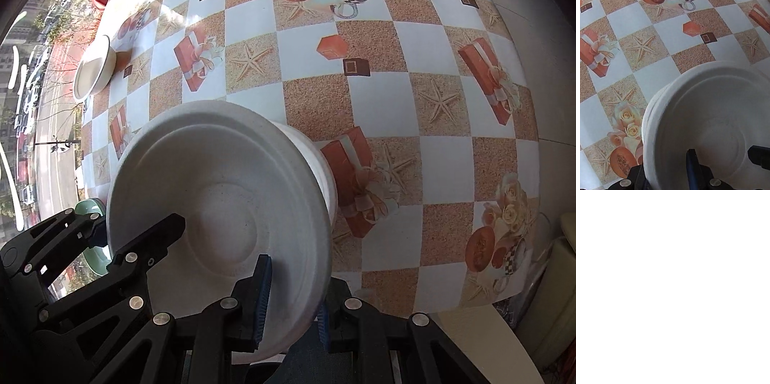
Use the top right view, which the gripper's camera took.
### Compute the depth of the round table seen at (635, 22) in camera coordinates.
0.225 meters

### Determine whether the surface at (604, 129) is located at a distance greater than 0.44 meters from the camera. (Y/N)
N

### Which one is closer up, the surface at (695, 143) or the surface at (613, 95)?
the surface at (695, 143)

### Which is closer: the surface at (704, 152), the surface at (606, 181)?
the surface at (704, 152)

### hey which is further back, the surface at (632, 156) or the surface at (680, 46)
the surface at (680, 46)

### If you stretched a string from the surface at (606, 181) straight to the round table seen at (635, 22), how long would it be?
0.256 meters

